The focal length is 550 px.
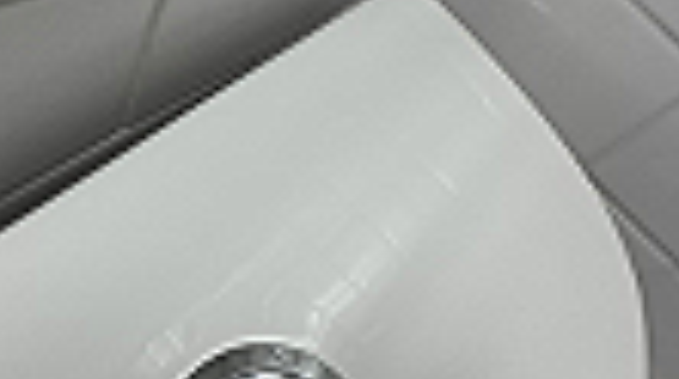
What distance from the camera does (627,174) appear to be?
1.052 feet

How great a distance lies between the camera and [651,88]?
0.975 ft

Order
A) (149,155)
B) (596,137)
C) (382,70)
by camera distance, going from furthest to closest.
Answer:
1. (596,137)
2. (382,70)
3. (149,155)

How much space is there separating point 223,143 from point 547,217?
0.508 ft

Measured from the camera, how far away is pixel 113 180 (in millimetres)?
180

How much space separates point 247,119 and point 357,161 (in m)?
0.049

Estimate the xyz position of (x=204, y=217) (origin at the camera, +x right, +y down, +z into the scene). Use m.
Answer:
(-0.048, 0.010, 0.192)

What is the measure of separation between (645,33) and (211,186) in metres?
0.232

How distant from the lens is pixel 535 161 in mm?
271

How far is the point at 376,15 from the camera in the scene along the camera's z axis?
0.901 ft

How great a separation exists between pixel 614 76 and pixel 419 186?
14.1 cm

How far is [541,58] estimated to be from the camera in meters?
0.318

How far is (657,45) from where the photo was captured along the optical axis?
0.947 feet

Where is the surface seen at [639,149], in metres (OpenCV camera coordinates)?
(0.163, -0.021, 0.312)

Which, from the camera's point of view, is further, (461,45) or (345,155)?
(461,45)

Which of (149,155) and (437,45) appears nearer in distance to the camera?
(149,155)

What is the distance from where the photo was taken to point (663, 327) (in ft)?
1.122

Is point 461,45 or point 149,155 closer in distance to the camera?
point 149,155

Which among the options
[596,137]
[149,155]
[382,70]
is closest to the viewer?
[149,155]

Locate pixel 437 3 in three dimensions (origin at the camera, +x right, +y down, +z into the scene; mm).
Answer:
(53, -101, 309)

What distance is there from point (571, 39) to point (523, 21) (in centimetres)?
2.7

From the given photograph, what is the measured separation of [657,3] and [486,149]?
11.4 centimetres

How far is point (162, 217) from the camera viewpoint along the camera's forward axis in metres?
0.185
